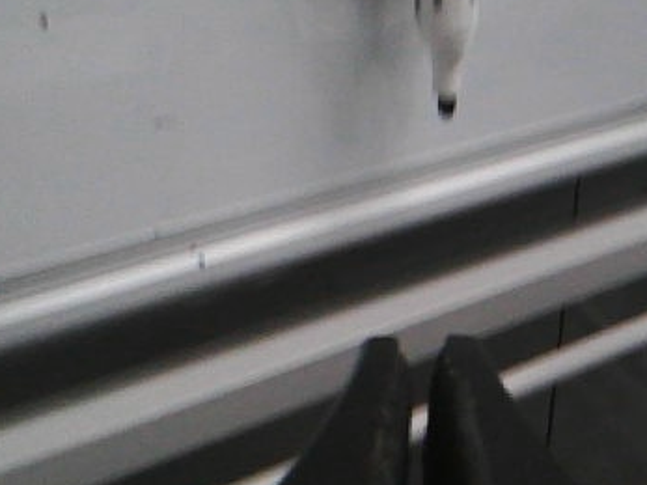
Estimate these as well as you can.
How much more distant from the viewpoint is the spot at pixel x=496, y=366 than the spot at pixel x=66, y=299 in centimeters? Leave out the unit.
10.6

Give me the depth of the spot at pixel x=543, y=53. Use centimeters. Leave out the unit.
25.0

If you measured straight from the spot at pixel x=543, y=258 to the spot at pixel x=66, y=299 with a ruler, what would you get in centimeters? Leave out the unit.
15.0

